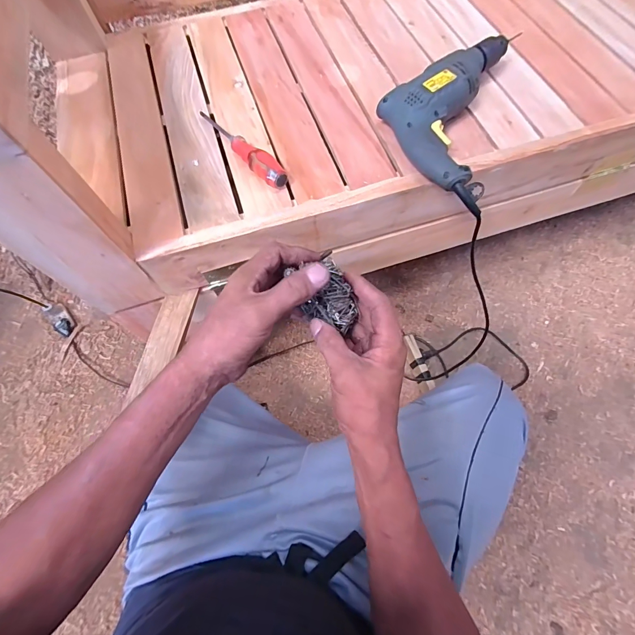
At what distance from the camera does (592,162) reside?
0.602m

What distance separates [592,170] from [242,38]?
2.246 feet

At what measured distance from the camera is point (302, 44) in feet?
2.120

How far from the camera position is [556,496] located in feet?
2.456

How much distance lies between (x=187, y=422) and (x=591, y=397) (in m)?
0.946

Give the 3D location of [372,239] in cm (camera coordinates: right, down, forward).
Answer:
(9.3, -13.3, 59.9)

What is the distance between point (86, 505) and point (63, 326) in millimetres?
826

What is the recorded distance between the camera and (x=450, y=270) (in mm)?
1016

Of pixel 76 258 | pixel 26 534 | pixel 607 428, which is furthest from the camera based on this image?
pixel 607 428

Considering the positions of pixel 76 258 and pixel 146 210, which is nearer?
pixel 76 258

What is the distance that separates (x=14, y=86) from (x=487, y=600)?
1.030m

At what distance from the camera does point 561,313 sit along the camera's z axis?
0.949 meters

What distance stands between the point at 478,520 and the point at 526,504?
0.414 m

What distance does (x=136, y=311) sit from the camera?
56.9 centimetres

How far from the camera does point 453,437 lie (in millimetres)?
490

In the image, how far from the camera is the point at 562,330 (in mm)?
930

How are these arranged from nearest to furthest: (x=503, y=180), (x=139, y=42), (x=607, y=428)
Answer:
(x=503, y=180)
(x=139, y=42)
(x=607, y=428)

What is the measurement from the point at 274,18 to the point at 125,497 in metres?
0.835

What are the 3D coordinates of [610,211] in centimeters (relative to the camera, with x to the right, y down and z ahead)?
(90.0, -32.4, 107.4)

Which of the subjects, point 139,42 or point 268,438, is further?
point 139,42

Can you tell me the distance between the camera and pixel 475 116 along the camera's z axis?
55.8 centimetres

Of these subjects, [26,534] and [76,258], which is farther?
[76,258]

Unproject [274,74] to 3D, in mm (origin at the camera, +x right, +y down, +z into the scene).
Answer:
(-75, -428, 617)
